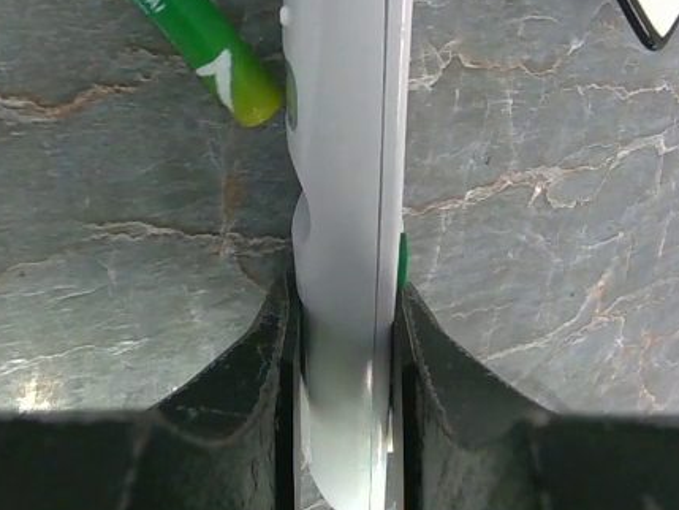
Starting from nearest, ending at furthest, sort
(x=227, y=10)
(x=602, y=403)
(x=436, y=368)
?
(x=436, y=368)
(x=227, y=10)
(x=602, y=403)

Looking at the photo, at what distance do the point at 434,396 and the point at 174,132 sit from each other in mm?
73

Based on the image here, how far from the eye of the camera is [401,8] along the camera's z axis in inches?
3.76

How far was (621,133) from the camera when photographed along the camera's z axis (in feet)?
0.664

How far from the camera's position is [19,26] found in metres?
0.099

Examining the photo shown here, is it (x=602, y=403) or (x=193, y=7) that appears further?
(x=602, y=403)

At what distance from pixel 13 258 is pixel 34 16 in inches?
1.76

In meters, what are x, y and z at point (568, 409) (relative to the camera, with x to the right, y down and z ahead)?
(0.106, 0.071, 0.285)

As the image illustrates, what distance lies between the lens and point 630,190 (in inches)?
8.77

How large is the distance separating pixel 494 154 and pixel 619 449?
149mm

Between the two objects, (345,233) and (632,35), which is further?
(632,35)

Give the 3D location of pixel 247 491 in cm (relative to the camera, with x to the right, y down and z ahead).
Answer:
(-1.0, 2.5, 6.8)

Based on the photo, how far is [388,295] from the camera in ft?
0.384

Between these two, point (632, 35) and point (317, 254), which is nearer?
point (317, 254)

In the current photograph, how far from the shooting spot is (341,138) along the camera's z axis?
0.104m

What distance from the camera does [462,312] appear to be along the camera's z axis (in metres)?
0.203

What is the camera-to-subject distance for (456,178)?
170mm

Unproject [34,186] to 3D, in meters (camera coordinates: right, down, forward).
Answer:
(-0.055, -0.013, 0.113)

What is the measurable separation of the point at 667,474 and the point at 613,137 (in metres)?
0.192

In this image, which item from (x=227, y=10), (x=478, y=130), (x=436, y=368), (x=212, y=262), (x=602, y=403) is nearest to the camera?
(x=436, y=368)

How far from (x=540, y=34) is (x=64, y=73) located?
0.118 meters

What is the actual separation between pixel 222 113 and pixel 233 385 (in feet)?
0.196

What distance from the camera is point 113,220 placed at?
12.4cm
